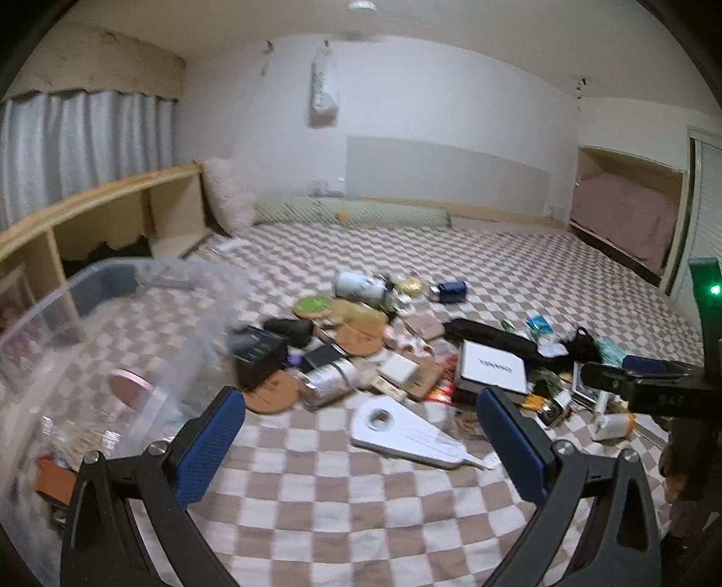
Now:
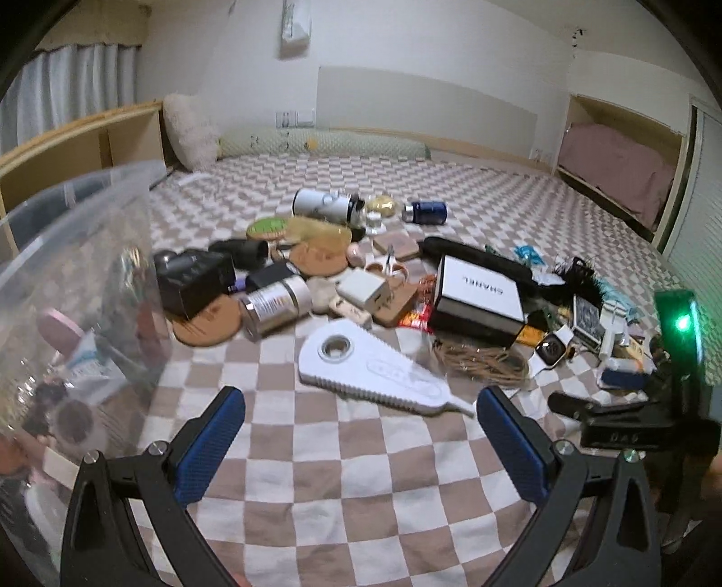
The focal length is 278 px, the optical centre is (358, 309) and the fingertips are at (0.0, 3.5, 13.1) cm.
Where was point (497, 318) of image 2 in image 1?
[506, 392]
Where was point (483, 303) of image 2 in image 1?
[495, 381]
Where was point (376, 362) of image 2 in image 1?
[410, 430]
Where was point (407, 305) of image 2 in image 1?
[435, 383]
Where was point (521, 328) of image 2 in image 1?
[526, 397]
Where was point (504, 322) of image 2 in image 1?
[511, 395]
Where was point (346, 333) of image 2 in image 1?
[387, 408]
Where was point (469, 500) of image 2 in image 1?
[478, 529]
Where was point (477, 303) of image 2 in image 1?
[490, 382]
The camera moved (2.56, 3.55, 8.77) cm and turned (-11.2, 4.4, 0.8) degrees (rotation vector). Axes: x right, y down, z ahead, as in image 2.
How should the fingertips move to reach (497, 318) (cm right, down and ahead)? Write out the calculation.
Match in image 1: (506, 392)
Lens distortion: too large to triangulate
Estimated depth ≈ 29.0 cm
Right of the camera ≈ 15.9 cm
Down from the camera ≈ 1.0 cm
From the fingertips = (right, down, depth) - fingertips = (15.9, 1.0, 29.0) - (0.0, 3.5, 13.1) = (15.9, -2.5, 15.9) cm
Between the fingers? no
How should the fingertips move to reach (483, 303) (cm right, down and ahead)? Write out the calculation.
Match in image 1: (495, 381)
Lens distortion: too large to triangulate
Estimated depth ≈ 29.6 cm
Right of the camera ≈ 14.3 cm
Down from the camera ≈ -0.7 cm
From the fingertips = (right, down, depth) - fingertips = (14.3, -0.7, 29.6) - (0.0, 3.5, 13.1) = (14.3, -4.2, 16.5) cm
Between the fingers? no
